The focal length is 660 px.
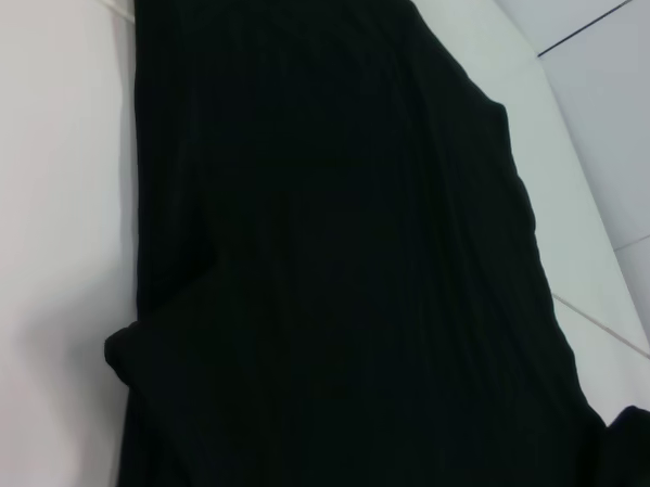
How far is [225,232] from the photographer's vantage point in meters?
0.312

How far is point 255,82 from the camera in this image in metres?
0.397

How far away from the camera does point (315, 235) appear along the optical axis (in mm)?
375

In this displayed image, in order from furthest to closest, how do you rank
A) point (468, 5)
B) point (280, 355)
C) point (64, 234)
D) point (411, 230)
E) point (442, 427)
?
point (468, 5)
point (411, 230)
point (442, 427)
point (280, 355)
point (64, 234)

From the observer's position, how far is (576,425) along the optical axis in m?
0.548

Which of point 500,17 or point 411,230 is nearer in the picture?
point 411,230

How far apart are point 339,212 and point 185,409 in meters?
0.194

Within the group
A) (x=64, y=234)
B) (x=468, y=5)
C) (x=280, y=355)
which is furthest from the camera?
(x=468, y=5)

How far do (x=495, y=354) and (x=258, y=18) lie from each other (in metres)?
0.291

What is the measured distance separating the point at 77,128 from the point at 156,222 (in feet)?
0.166

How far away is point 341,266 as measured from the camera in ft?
1.256

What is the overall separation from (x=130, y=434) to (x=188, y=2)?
0.249 meters

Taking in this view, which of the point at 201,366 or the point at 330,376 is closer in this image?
the point at 201,366

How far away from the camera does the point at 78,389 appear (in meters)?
0.228

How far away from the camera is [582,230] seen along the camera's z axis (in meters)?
0.886

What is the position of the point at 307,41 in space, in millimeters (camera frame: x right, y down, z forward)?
(-12, -145, 477)

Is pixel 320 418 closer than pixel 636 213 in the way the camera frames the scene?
Yes

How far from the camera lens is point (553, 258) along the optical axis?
734mm

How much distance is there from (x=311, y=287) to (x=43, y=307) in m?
0.149

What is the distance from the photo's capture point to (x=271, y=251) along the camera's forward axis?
33.6cm

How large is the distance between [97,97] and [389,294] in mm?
207

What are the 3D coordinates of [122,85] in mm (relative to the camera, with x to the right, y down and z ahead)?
(-95, -74, 311)

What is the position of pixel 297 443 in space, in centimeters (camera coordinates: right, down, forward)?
(-1.2, 8.8, 29.0)
